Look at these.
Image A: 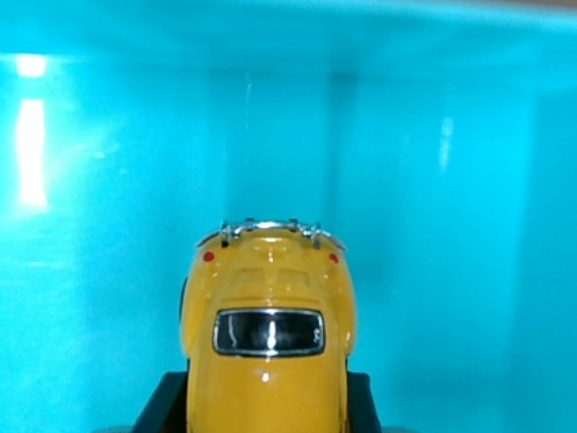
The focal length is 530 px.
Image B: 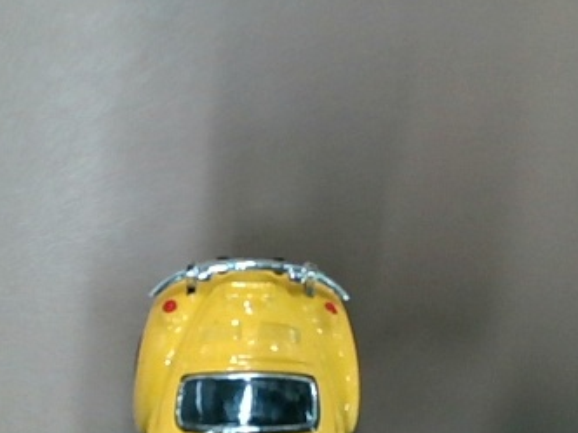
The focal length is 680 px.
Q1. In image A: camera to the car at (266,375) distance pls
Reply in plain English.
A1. That's 118 millimetres.

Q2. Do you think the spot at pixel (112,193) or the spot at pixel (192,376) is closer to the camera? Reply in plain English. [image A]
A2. The spot at pixel (192,376), by the look of it.

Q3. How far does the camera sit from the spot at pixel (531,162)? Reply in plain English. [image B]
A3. The depth is 206 millimetres.

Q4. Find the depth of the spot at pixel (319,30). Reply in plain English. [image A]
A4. I'd estimate 149 millimetres.

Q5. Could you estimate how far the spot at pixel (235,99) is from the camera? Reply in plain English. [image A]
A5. Around 203 millimetres.

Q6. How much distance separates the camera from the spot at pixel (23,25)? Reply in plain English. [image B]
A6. About 191 millimetres.

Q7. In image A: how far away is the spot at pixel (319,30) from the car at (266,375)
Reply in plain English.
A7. Roughly 95 millimetres.

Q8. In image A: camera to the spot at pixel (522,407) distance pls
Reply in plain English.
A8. It's 249 millimetres away.

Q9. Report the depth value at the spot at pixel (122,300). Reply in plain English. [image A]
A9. It's roughly 205 millimetres from the lens.

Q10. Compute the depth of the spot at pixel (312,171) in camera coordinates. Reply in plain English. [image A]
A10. It's about 212 millimetres away.

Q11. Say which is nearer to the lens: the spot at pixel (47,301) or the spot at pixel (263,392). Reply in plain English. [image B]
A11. The closer one is the spot at pixel (263,392).

